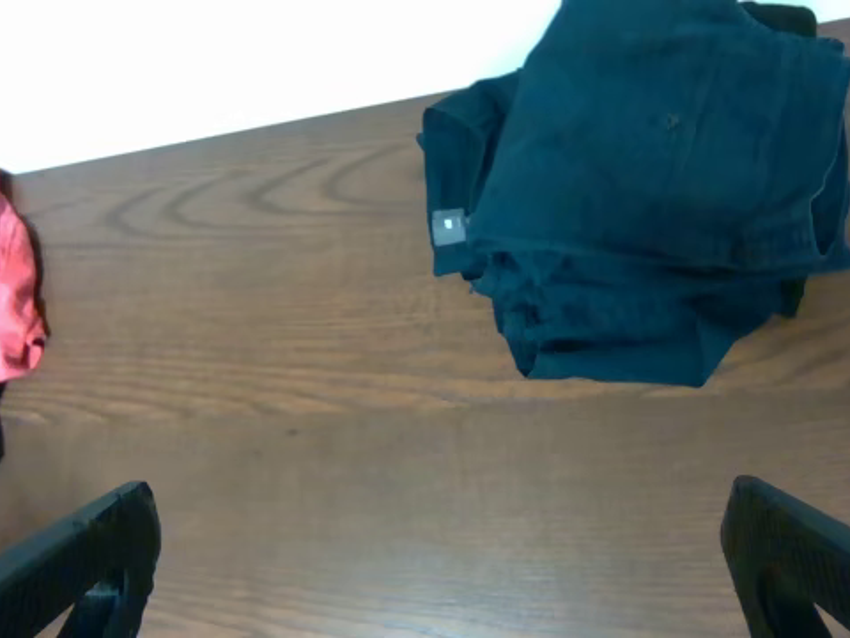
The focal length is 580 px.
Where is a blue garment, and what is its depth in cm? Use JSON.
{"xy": [640, 185], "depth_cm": 42.1}
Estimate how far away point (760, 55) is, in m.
0.442
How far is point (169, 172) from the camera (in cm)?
70.6
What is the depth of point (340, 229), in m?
0.600
